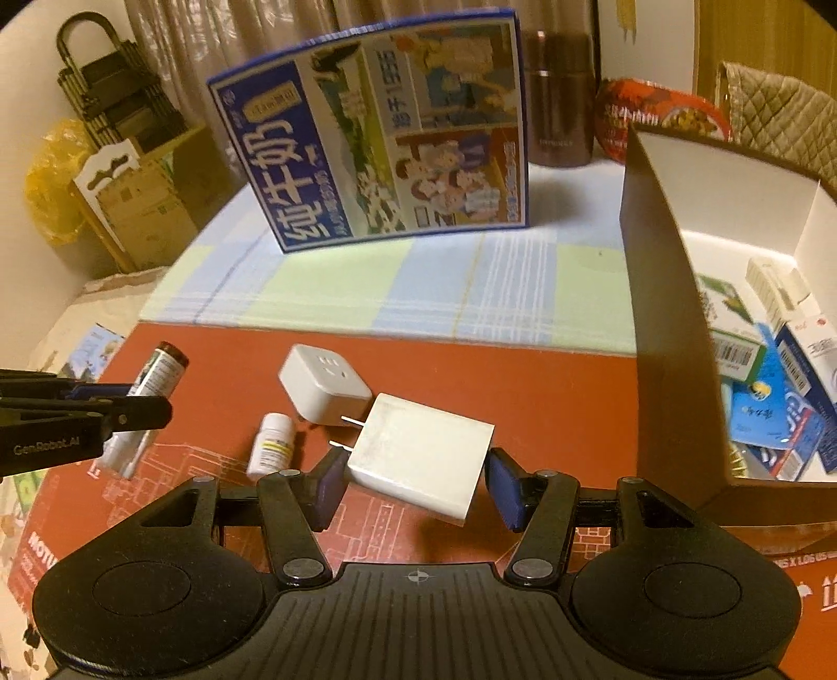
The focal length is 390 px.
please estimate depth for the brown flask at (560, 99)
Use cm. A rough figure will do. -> Roughly 39 centimeters from the viewpoint.
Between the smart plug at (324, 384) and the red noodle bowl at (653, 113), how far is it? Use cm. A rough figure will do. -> About 52 centimeters apart.
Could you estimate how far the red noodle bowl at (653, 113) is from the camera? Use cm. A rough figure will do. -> That's 37 centimeters.
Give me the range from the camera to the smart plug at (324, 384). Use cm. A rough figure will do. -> Somewhere near 24 centimeters.
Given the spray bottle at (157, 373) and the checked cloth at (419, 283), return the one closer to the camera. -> It's the spray bottle.
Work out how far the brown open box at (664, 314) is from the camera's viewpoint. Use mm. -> Close to 191 millimeters.
